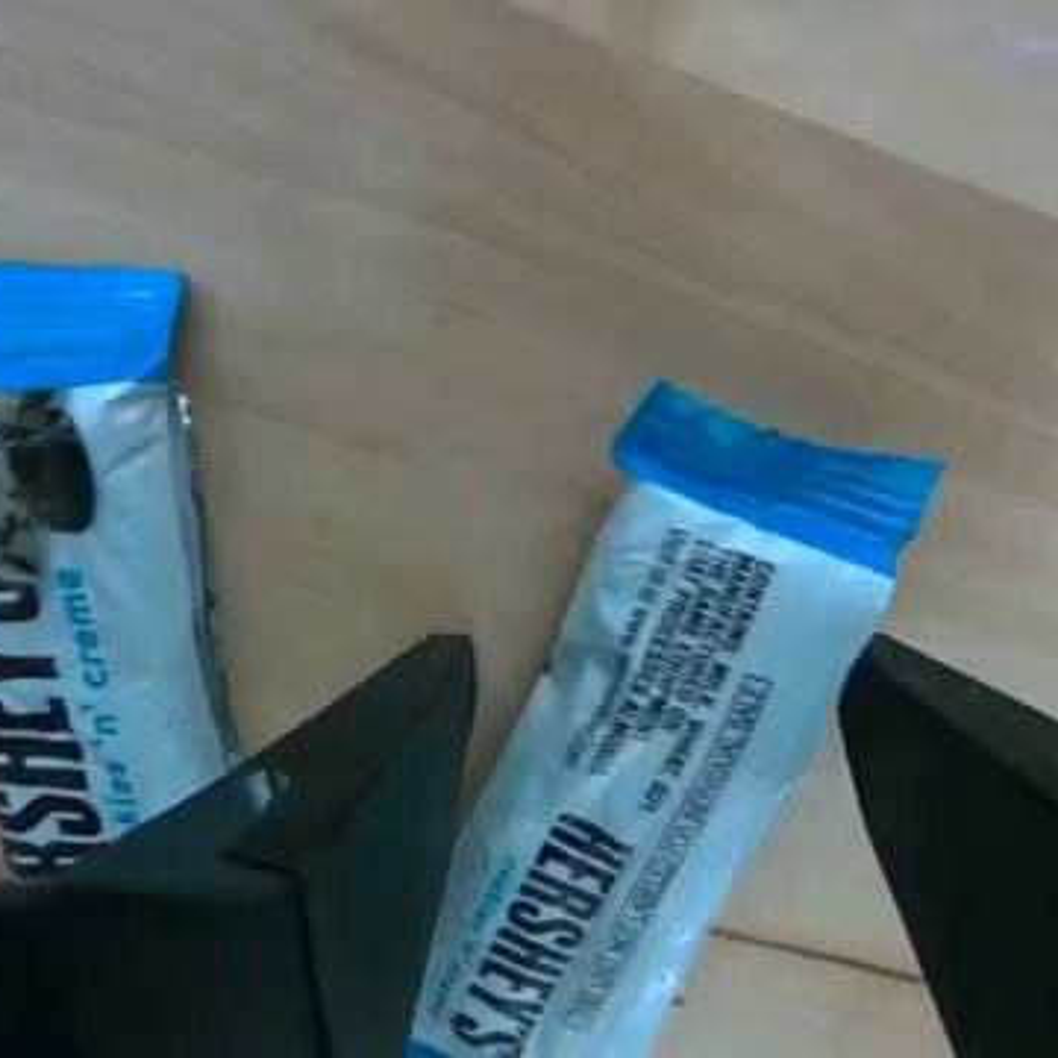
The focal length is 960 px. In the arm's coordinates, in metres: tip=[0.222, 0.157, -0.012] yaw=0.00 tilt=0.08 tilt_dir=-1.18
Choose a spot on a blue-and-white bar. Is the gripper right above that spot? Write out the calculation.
Blue-and-white bar: pixel (636, 768)
Spot straight below the gripper: (682, 688)
Gap right in the picture ≈ -0.006 m
Gap up in the picture ≈ -0.004 m
Picture right, in the arm's axes = (cos(yaw), sin(yaw)) = (cos(0.00), sin(0.00)) = (1.000, 0.000)
Picture up, in the arm's axes = (-sin(yaw), cos(yaw)) = (0.000, 1.000)
Move = gap right · picture right + gap up · picture up = -0.006 · (1.000, 0.000) + (-0.004) · (0.000, 1.000) = (-0.006, -0.004) m
Target = tip + move = (0.222, 0.157) + (-0.006, -0.004) = (0.216, 0.153) m
Distance to move = √((-0.006)² + (-0.004)²) = 0.007 m
Lined up (within 0.02 m)? 0.007 < 0.02, so yes
